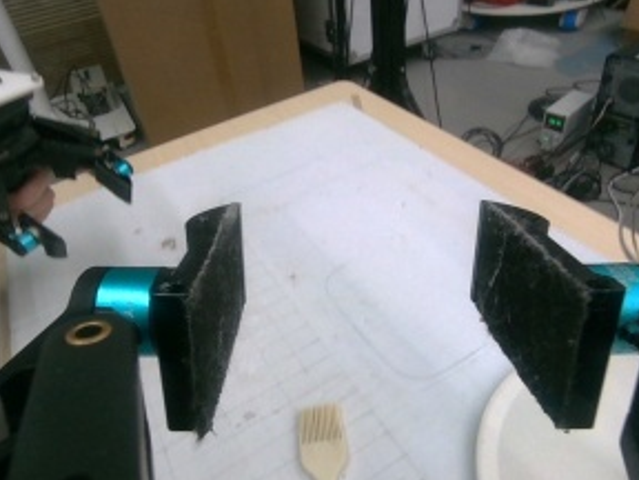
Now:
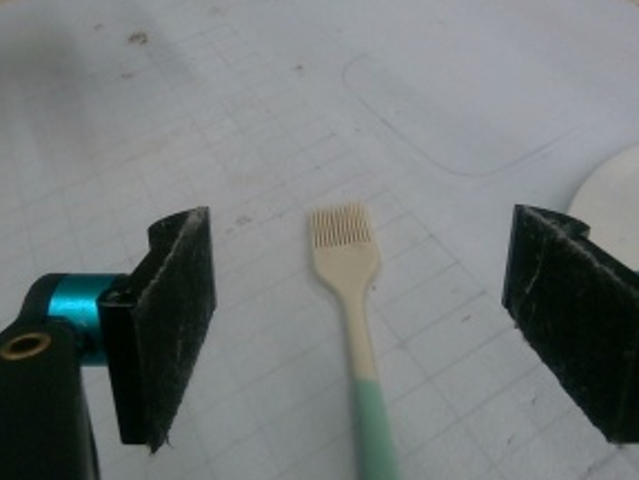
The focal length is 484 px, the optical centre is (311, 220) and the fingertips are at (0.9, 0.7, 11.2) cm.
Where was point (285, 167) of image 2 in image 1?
[280, 369]
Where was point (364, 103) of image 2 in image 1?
[341, 311]
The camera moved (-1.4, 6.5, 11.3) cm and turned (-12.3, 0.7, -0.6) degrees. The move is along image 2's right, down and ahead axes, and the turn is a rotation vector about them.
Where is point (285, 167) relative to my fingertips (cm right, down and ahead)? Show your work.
Same point in image 1: (280, 369)
Lens distortion: small
Without the rotation = (280, 369) rotated by (12.3, -0.7, 0.6) degrees = (274, 260)
Disparity in y = 260 - 167 = 93 px
Pixels from centre = 260 - 220 = 40 px
Depth = (focal length × move down - pixels from centre × move ahead) / disparity = (484 × 6.5 - 40 × 11.3) / 93 = (3146 - 452) / 93 = 2694 / 93 = 29.0 cm
Right of the camera = (x - centre x) × depth / focal length = (285 - 311) × 29.0 / 484 = -1.6 cm
Down from the camera = (y - centre y) × depth / focal length = (167 - 220) × 29.0 / 484 = -3.2 cm
Offset = (right, down, depth) - fingertips = (-1.6, -3.2, 29.0) - (0.9, 0.7, 11.2) = (-2.5, -3.9, 17.8) cm
Would the fingertips close on that exact spot? no
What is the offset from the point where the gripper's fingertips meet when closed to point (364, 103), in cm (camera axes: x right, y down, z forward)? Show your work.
Same point in image 1: (341, 311)
Lens distortion: small
Without the rotation = (341, 311) rotated by (12.3, -0.7, 0.6) degrees = (334, 206)
Disparity in y = 206 - 103 = 103 px
Pixels from centre = 206 - 220 = -14 px
Depth = (focal length × move down - pixels from centre × move ahead) / disparity = (484 × 6.5 - (-14) × 11.3) / 103 = (3146 - (-158.2)) / 103 = 3304.2 / 103 = 32.1 cm
Right of the camera = (x - centre x) × depth / focal length = (364 - 311) × 32.1 / 484 = 3.5 cm
Down from the camera = (y - centre y) × depth / focal length = (103 - 220) × 32.1 / 484 = -7.8 cm
Offset = (right, down, depth) - fingertips = (3.5, -7.8, 32.1) - (0.9, 0.7, 11.2) = (2.6, -8.5, 20.9) cm
Would the fingertips close on that exact spot? no
